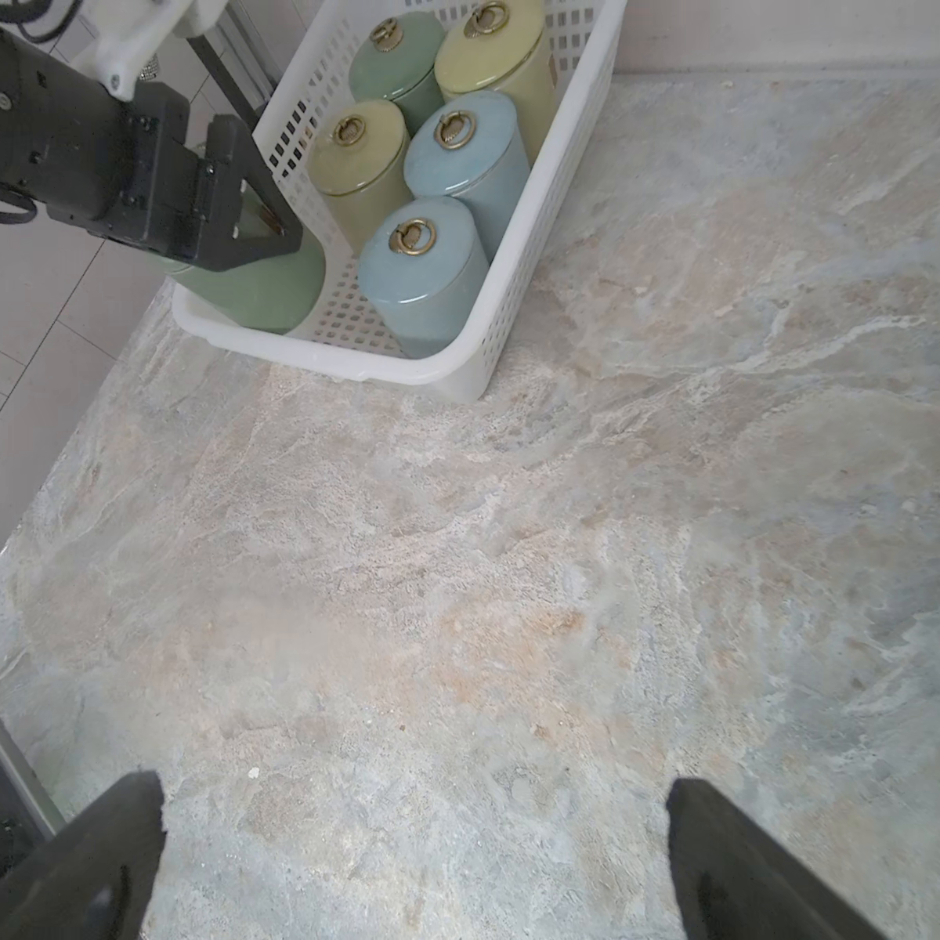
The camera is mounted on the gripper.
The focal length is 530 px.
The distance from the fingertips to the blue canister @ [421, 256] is three hundred three millimetres.
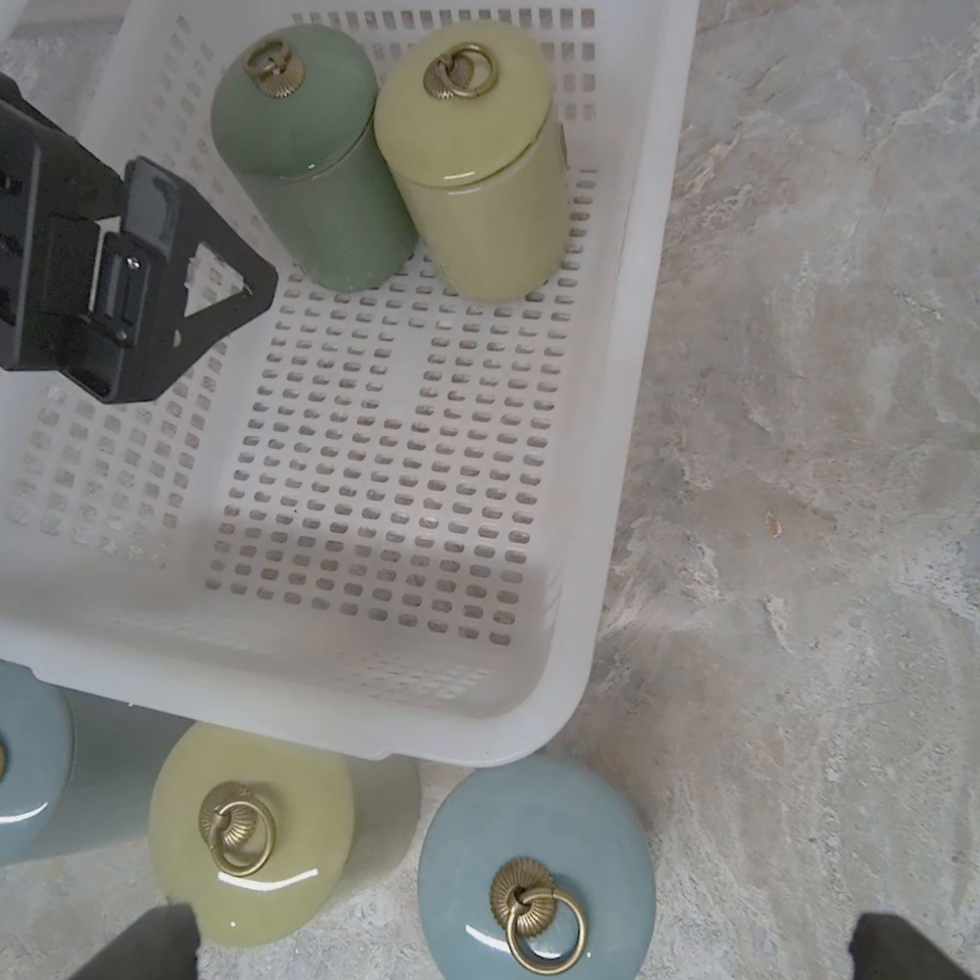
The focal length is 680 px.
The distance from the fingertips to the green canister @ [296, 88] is three hundred thirty-eight millimetres.
